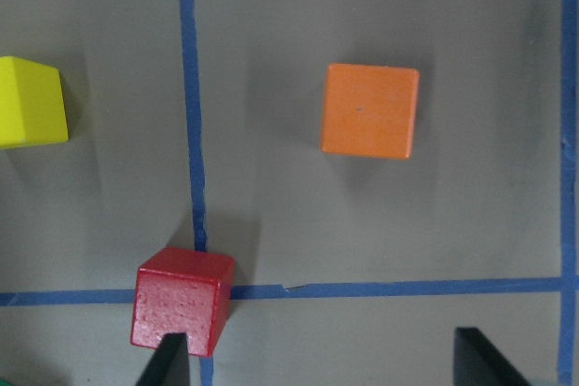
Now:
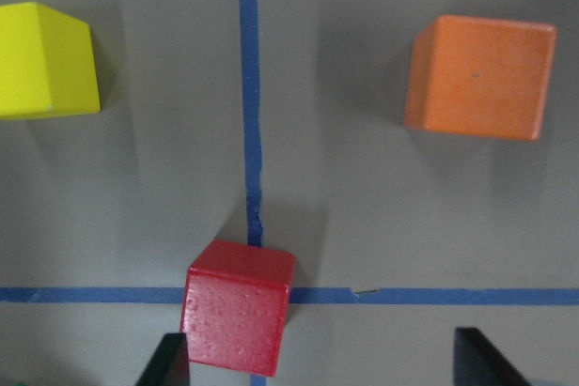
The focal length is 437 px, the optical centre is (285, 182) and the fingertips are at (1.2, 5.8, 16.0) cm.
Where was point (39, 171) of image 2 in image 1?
[16, 193]
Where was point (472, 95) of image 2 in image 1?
[356, 124]
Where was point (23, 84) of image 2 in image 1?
[1, 120]
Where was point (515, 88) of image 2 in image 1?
[390, 119]
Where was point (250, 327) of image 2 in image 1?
[190, 316]
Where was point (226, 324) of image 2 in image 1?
[170, 313]
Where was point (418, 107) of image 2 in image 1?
[321, 134]
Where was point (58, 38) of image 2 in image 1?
[32, 82]
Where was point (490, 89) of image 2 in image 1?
[370, 120]
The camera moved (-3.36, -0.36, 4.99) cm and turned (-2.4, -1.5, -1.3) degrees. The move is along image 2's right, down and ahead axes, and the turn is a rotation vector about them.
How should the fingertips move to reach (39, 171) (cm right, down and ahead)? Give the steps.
Same point in image 1: (16, 193)
Lens distortion: small
Corrected for the turn = (16, 193) rotated by (2.4, 1.5, 1.3) degrees = (32, 169)
Shift in x = 32 - 39 = -7 px, too small to triangulate
Depth by eye ≈ 25.7 cm
Right of the camera = (x - centre x) · depth / focal length = (39 - 285) · 25.7 / 437 = -14.5 cm
Down from the camera = (y - centre y) · depth / focal length = (171 - 182) · 25.7 / 437 = -0.6 cm
Offset = (right, down, depth) - fingertips = (-14.5, -0.6, 25.7) - (1.2, 5.8, 16.0) = (-15.7, -6.4, 9.7) cm
Would the fingertips close on that exact spot? no
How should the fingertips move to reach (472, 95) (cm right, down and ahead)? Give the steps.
Same point in image 1: (356, 124)
Lens distortion: small
Corrected for the turn = (356, 124) rotated by (2.4, 1.5, 1.3) degrees = (370, 107)
Shift in x = 370 - 472 = -102 px
Pixels from centre = 370 - 285 = 85 px
Depth = (focal length · move right - pixels from centre · move ahead) / shift = (437 · (-3.36) - 85 · 4.99) / (-102) = (-1468.32 - 424.15) / (-102) = -1892.47 / (-102) = 18.6 cm
Right of the camera = (x - centre x) · depth / focal length = (472 - 285) · 18.6 / 437 = 8.0 cm
Down from the camera = (y - centre y) · depth / focal length = (95 - 182) · 18.6 / 437 = -3.7 cm
Offset = (right, down, depth) - fingertips = (8.0, -3.7, 18.6) - (1.2, 5.8, 16.0) = (6.8, -9.5, 2.6) cm
Would the fingertips close on that exact spot? no
